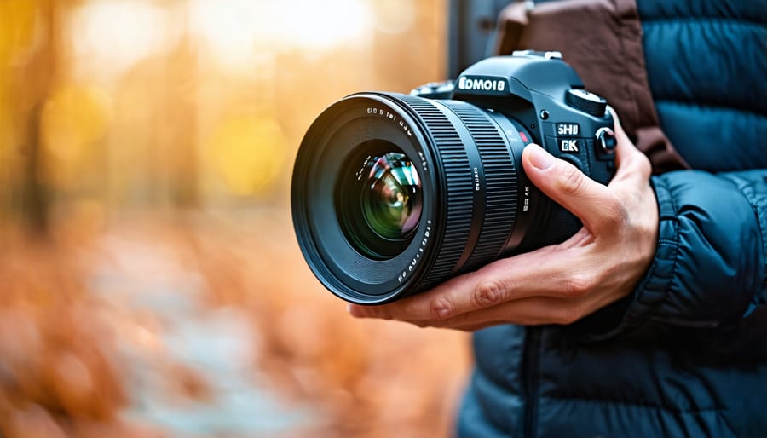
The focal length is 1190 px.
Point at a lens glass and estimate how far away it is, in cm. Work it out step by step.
Position in the image: (379, 199)
Endpoints: (378, 141), (380, 258)
Apparent size = √((380 − 378)² + (258 − 141)²) = 117 px
True size ≈ 5.3 cm
Depth = focal length × true size ÷ apparent size = 1190 × 5.3 ÷ 117 = 53.9 cm
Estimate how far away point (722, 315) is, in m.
0.525
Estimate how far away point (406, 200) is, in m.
0.519
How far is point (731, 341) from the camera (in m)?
0.545
